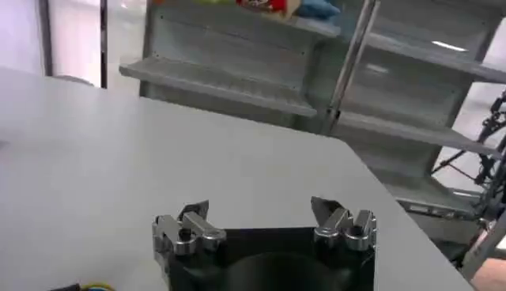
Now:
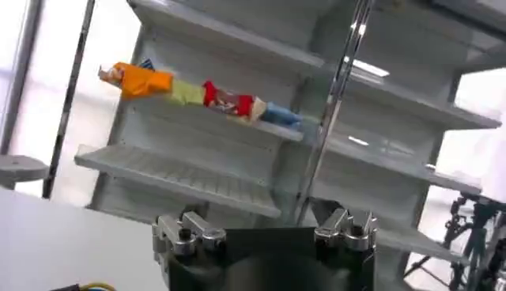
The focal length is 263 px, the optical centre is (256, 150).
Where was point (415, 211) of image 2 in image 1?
[452, 110]
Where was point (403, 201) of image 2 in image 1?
[441, 99]
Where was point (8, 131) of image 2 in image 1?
[48, 53]
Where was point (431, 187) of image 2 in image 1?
[473, 84]
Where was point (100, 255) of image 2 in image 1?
[179, 128]
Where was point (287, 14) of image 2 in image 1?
out of view
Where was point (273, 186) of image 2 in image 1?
[307, 90]
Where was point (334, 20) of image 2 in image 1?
out of view
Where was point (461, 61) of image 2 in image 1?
out of view
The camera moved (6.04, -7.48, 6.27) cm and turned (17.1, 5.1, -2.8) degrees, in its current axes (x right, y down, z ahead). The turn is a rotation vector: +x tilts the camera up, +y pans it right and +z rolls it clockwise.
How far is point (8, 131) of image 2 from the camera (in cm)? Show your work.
Match in image 1: (48, 53)
Lens distortion: small
With the camera's turn undone = (48, 53) rotated by (-17.1, -5.1, 2.8) degrees = (27, 121)
Disparity in x = 27 - 8 = 19 px
Pixels from centre = 27 - 256 = -229 px
Depth = (focal length * move right - pixels from centre * move ahead) / disparity = (263 * 6.04 - (-229) * 6.27) / 19 = (1588.52 - (-1435.83)) / 19 = 3024.35 / 19 = 159.2 cm
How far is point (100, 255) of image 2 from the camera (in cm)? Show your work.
Match in image 1: (179, 128)
Lens distortion: small
With the camera's turn undone = (179, 128) rotated by (-17.1, -5.1, 2.8) degrees = (150, 203)
Disparity in y = 203 - 255 = -52 px
Pixels from centre = 203 - 150 = 53 px
Depth = (focal length * move down - pixels from centre * move ahead) / disparity = (263 * (-7.48) - 53 * 6.27) / (-52) = (-1967.24 - 332.31) / (-52) = -2299.55 / (-52) = 44.2 cm
